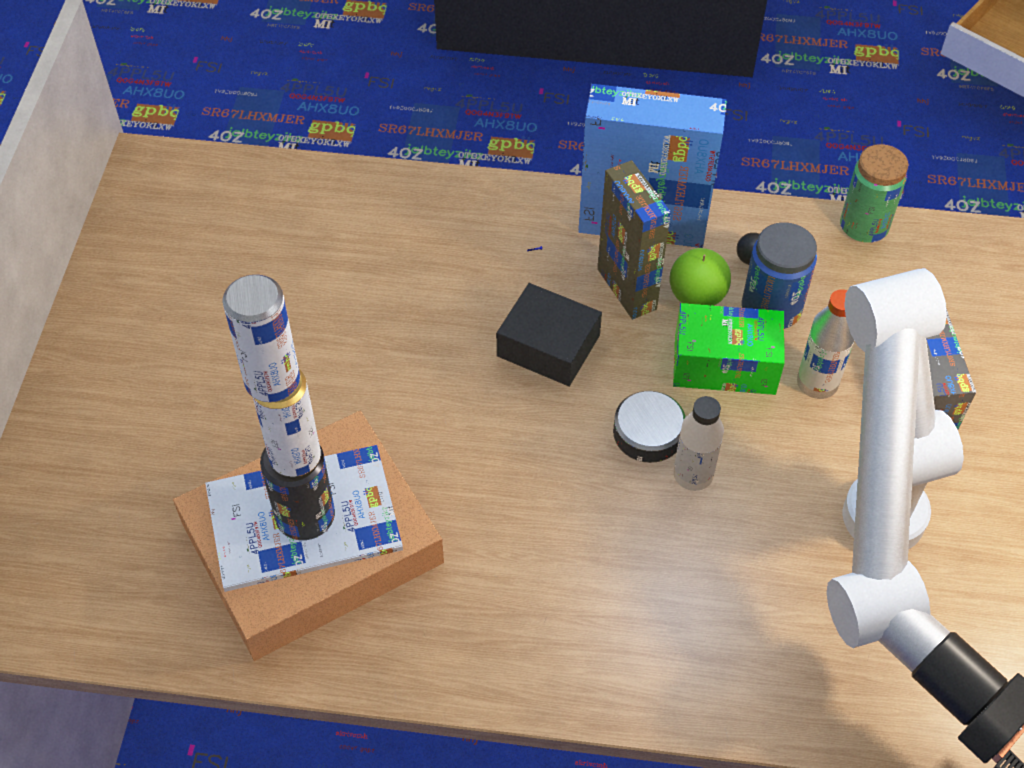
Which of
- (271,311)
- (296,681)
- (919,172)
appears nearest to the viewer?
(271,311)

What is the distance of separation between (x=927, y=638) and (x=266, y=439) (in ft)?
2.234

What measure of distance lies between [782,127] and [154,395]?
1761 mm

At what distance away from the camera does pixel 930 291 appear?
57.82 inches

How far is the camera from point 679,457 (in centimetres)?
165.0

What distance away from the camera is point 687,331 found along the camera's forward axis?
1729 millimetres

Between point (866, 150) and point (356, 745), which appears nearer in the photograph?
point (866, 150)

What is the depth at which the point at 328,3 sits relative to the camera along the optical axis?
3300 mm

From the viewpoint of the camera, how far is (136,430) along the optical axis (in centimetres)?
172.8

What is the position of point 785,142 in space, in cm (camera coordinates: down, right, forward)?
(-51.3, 58.1, 305.5)

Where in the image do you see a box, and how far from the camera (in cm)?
(729,349), 171.4 cm

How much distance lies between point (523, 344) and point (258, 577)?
17.01 inches

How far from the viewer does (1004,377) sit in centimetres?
177.5

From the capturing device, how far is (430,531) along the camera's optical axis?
5.200ft

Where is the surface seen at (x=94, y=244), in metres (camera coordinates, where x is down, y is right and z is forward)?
(-0.184, -0.550, 1.892)

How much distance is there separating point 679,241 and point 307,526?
0.655 metres

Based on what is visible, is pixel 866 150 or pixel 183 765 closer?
pixel 866 150

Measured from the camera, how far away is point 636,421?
66.74 inches
